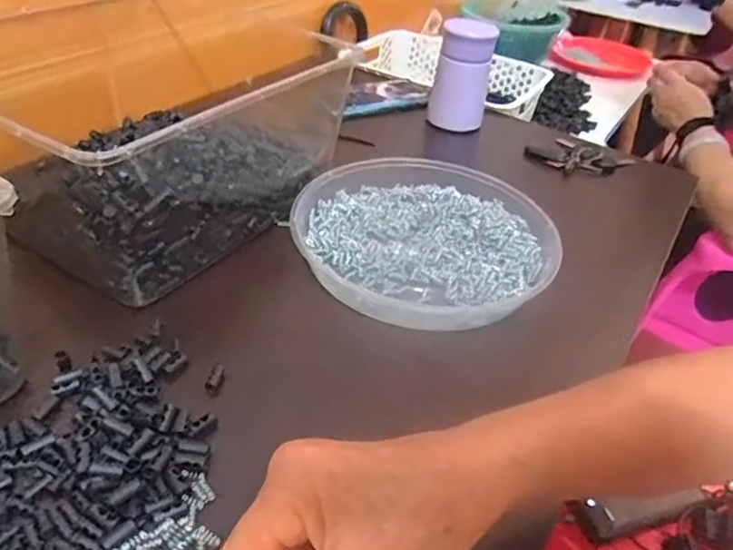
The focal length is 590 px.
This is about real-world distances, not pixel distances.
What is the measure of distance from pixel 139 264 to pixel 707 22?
1656mm

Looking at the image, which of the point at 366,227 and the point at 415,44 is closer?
the point at 366,227

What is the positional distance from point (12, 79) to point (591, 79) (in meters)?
1.139

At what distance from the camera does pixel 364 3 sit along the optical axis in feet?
4.375

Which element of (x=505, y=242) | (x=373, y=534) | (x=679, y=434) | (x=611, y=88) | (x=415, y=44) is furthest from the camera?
(x=611, y=88)

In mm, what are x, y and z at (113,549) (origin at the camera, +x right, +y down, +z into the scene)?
(-131, 143, 305)

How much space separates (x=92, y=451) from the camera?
340 mm

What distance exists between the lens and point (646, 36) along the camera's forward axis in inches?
75.80

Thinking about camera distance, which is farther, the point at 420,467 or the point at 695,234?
the point at 695,234

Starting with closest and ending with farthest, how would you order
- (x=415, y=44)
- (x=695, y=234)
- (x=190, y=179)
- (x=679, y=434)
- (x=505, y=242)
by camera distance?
(x=679, y=434)
(x=190, y=179)
(x=505, y=242)
(x=695, y=234)
(x=415, y=44)

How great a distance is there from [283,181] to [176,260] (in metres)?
0.130

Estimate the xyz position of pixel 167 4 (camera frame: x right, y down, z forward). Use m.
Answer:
(-0.233, -0.317, 0.687)

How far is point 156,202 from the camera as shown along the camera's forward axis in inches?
16.60

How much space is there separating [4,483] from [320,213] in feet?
1.086

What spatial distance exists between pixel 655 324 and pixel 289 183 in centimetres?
74.5

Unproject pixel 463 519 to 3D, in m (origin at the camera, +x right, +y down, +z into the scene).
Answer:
(0.034, 0.087, 0.209)

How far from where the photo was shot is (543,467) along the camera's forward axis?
23.4cm

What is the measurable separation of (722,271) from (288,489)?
84.6 cm

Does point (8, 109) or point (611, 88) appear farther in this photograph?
point (611, 88)

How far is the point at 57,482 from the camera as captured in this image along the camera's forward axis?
0.333 meters

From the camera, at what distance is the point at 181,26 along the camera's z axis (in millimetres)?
721

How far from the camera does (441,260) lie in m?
0.531

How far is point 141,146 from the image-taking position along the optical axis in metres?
0.366
